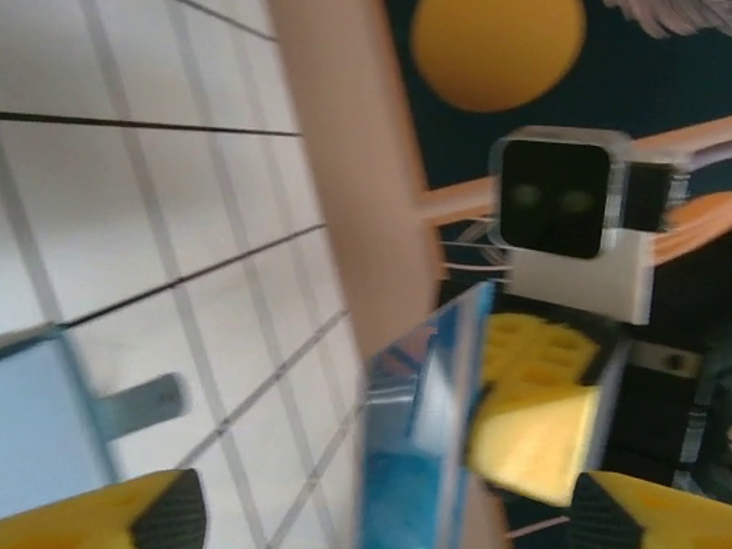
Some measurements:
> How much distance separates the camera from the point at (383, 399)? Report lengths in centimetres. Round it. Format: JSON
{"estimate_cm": 13}
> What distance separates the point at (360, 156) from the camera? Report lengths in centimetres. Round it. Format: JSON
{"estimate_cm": 68}
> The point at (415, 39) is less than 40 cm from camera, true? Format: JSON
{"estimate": false}
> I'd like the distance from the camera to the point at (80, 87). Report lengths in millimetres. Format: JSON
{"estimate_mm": 316}
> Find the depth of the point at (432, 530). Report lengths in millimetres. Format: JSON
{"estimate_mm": 134}
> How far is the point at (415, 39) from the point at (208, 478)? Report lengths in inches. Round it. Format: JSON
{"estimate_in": 20}
